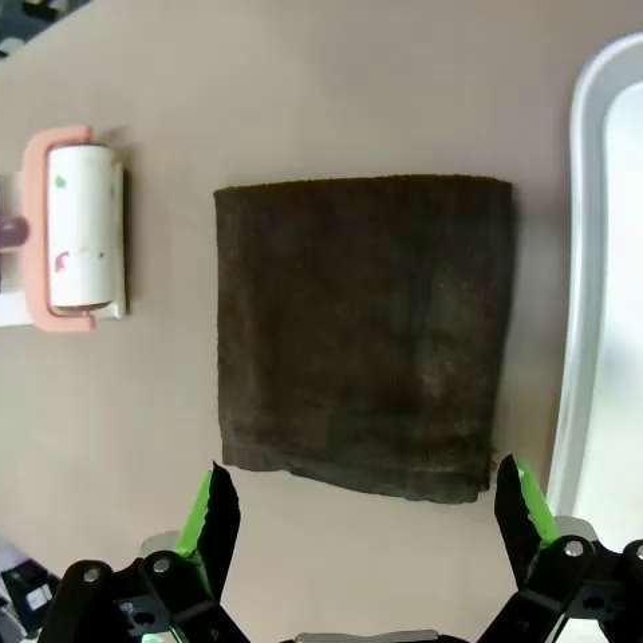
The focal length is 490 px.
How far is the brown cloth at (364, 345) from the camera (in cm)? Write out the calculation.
Actual span ~ 16.4 cm
Edges: (364, 178), (364, 490)
Span in the image = 490 - 178 = 312 px
Depth = focal length * actual span / span in the image = 490 * 16.4 / 312 = 25.8 cm
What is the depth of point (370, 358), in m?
0.24
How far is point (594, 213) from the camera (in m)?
0.18
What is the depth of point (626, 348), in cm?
20.0
